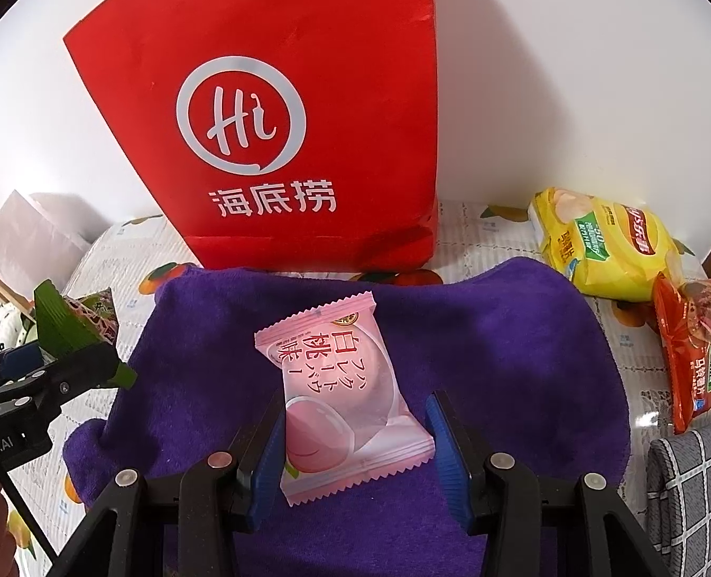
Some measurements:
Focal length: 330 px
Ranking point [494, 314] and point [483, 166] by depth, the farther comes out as point [483, 166].
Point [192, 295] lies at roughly 9.9 inches from the camera.
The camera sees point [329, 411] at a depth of 4.1 inches.
